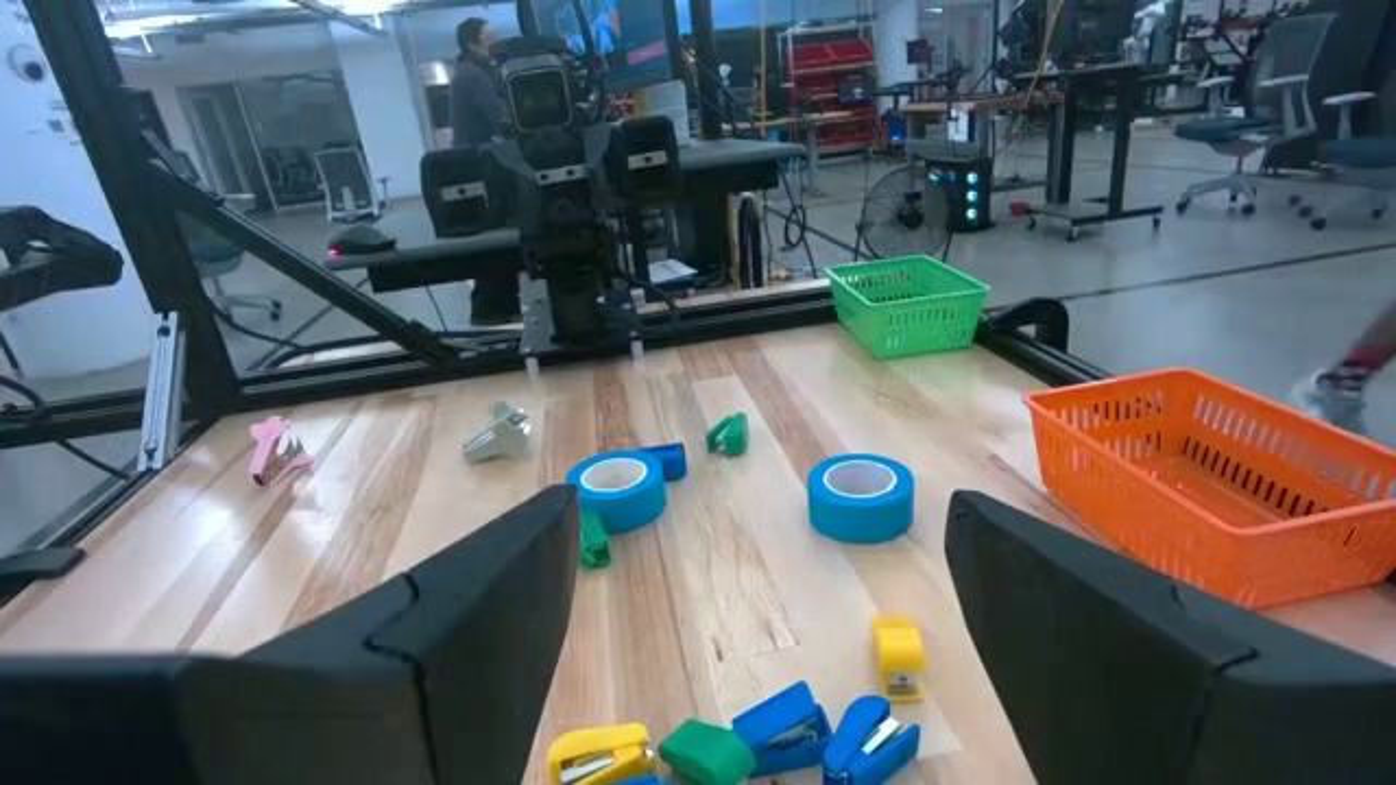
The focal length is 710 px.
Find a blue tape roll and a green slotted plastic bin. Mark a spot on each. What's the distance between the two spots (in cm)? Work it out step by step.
Blue tape roll: at (860, 482), depth ≈ 43.0 cm
Green slotted plastic bin: at (908, 304), depth ≈ 62.2 cm
Gap in the image plane ≈ 15.9 cm
Depth gap = 62.2 - 43.0 = 19.2 cm
Distance = √(gap in the image plane² + depth gap²) = √(15.9² + 19.2²) = 24.9 cm
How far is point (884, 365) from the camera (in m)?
0.631
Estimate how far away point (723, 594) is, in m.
0.369
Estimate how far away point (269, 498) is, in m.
0.519
